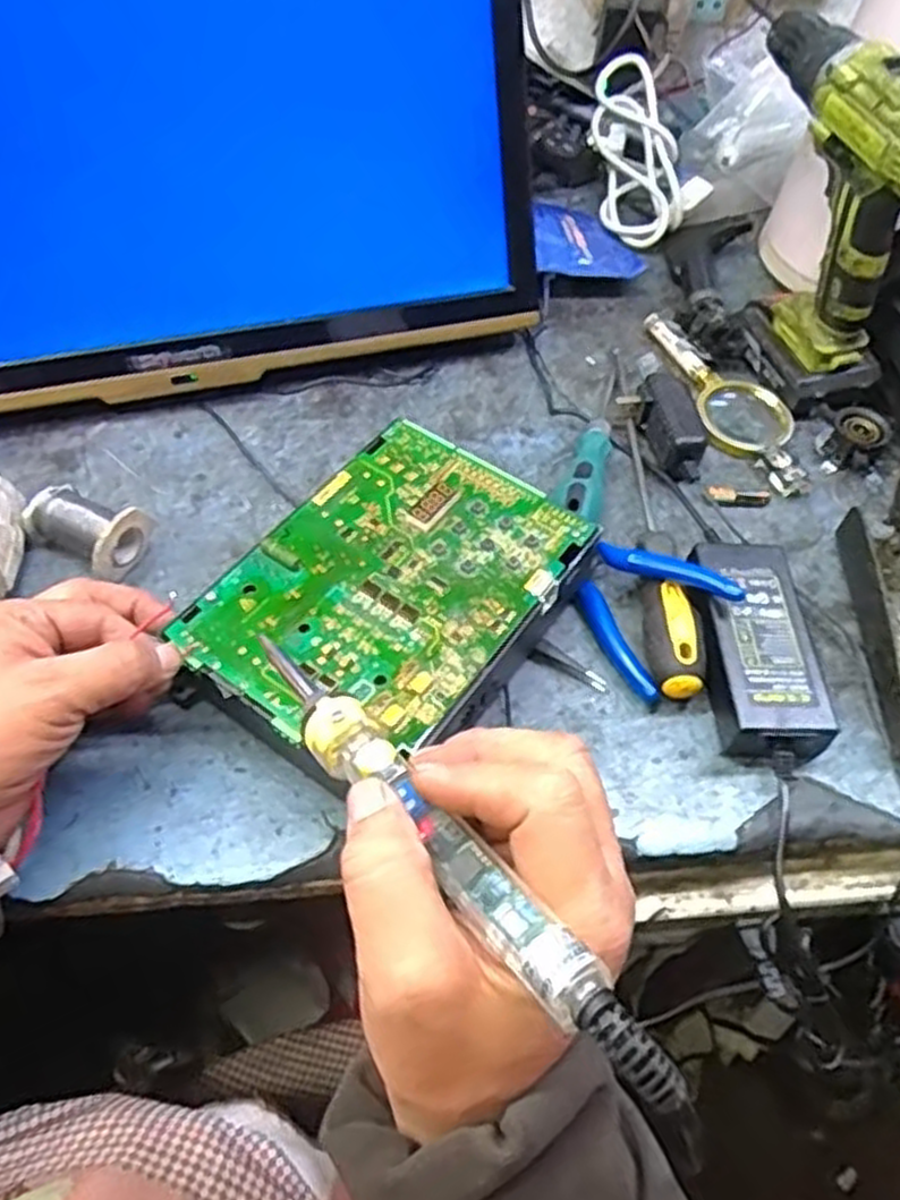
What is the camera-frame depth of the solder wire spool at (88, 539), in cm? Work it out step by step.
Edge pixels: (23, 509), (148, 548)
True span across the line of sight ≈ 7.8 cm
Span in the image = √((148 − 23)² + (548 − 509)²) = 131 px
Focal length ≈ 870 px
Depth = focal length × true span ÷ span in the image = 870 × 7.8 ÷ 131 = 51.8 cm
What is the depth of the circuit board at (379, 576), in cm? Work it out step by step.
Edge pixels: (493, 464), (267, 743)
True span across the line of sight ≈ 19.3 cm
Span in the image = √((493 − 267)² + (743 − 464)²) = 359 px
Depth = focal length × true span ÷ span in the image = 870 × 19.3 ÷ 359 = 46.8 cm
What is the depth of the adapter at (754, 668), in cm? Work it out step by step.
Edge pixels: (737, 544), (793, 766)
True span across the line of sight ≈ 13.1 cm
Span in the image = √((793 − 737)² + (766 − 544)²) = 229 px
Depth = focal length × true span ÷ span in the image = 870 × 13.1 ÷ 229 = 49.8 cm
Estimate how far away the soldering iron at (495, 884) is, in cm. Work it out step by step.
Edge pixels: (262, 649), (688, 1108)
True span across the line of sight ≈ 20.3 cm
Span in the image = √((688 − 262)² + (1108 − 649)²) = 626 px
Depth = focal length × true span ÷ span in the image = 870 × 20.3 ÷ 626 = 28.2 cm
